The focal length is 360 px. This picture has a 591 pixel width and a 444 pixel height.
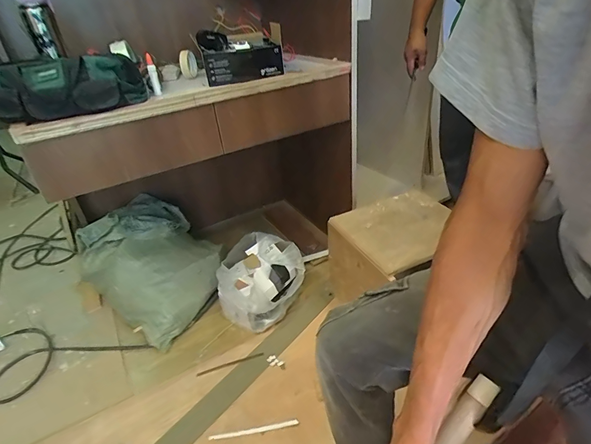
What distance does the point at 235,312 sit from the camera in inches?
49.29

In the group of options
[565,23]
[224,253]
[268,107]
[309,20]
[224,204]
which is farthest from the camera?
[224,204]

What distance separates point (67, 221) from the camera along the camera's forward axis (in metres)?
1.878

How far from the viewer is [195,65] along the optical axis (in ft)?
3.872

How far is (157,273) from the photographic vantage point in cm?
123.7

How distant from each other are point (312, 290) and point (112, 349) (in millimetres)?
727

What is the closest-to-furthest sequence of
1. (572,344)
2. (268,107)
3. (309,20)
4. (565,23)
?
1. (565,23)
2. (572,344)
3. (268,107)
4. (309,20)

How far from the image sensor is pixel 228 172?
1.750 metres

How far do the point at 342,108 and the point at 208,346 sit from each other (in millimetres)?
921

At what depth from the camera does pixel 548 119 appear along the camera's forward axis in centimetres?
24.4

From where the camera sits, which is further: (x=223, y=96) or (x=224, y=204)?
(x=224, y=204)

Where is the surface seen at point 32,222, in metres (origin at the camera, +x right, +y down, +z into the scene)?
(-1.319, 0.001, 1.781)

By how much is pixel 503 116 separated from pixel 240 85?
850 millimetres

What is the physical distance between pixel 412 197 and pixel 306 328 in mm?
573

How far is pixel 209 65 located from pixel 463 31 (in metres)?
0.849

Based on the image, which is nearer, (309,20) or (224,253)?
(309,20)

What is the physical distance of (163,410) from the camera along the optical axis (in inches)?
39.20

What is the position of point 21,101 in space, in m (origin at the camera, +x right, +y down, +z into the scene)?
(-0.535, -0.234, 0.693)

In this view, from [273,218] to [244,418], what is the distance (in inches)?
40.39

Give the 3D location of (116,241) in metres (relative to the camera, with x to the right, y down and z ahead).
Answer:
(-0.641, 0.071, 1.272)

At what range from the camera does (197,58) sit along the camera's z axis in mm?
1183

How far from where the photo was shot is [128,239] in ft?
4.114

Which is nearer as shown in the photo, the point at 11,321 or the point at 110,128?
the point at 110,128
